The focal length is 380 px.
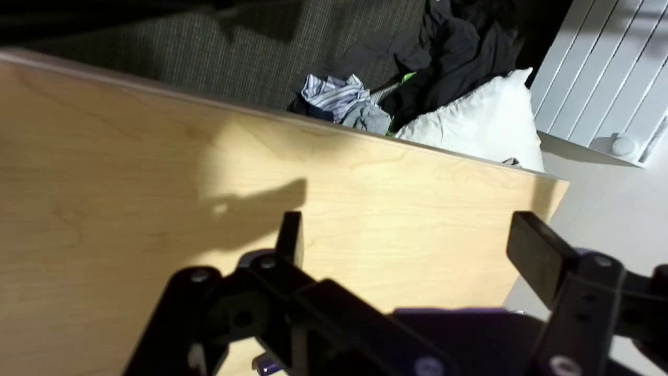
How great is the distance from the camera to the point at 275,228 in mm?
287

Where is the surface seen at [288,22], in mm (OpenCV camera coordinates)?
(-136, -472, 1081)

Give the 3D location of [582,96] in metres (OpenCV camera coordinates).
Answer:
(0.861, -0.324, 1.341)

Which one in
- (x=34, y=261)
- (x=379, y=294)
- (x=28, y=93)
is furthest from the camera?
(x=379, y=294)

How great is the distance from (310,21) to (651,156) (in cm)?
117.0

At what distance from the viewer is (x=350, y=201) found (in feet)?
1.047

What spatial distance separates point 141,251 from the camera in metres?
0.235

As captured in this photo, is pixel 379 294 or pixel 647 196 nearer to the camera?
pixel 379 294

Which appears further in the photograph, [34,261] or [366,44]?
[366,44]

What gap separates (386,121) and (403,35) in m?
0.311

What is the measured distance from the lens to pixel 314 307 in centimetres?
8.9

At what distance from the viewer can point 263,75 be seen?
1.121 metres

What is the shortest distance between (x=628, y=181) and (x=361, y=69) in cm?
97.4

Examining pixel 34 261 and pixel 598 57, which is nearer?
pixel 34 261

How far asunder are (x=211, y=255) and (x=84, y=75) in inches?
5.28

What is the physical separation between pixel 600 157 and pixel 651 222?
26.8cm

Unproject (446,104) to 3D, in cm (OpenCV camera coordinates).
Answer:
(36.8, -28.5, 128.2)

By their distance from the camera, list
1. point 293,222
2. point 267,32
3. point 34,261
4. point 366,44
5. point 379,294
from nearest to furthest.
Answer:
point 293,222 < point 34,261 < point 379,294 < point 267,32 < point 366,44

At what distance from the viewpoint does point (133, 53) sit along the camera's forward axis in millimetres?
940

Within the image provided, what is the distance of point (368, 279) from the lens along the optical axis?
38.2 cm

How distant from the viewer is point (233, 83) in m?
1.088

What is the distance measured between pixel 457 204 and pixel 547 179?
0.598ft

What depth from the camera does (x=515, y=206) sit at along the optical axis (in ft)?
1.618
